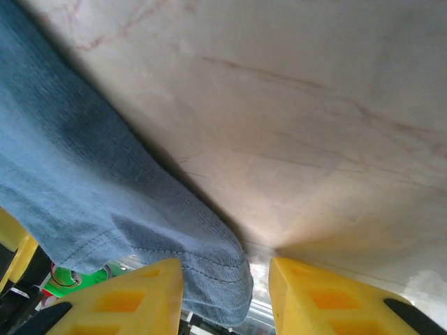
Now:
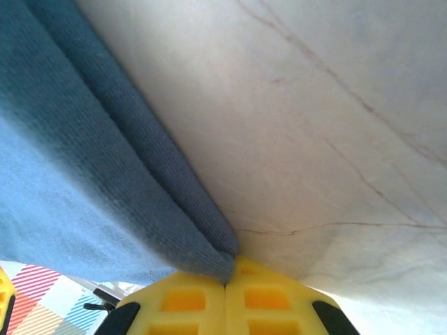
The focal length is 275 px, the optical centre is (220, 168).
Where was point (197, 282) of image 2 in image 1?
moved
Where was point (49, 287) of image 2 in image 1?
out of view
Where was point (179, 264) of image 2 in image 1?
moved
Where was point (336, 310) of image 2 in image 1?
on the gripper
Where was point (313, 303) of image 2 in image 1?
on the gripper
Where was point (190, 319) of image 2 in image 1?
moved
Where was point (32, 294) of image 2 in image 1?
out of view
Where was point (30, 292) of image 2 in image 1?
out of view
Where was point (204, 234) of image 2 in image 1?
moved
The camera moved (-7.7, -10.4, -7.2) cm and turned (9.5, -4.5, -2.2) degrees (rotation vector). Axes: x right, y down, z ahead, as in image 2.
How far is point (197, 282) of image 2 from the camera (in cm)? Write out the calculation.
Match in image 1: it moved, so can't triangulate
Depth by eye ≈ 7.2 cm
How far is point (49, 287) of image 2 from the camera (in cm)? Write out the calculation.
Match in image 1: out of view, so can't triangulate
Depth by eye ≈ 63.6 cm
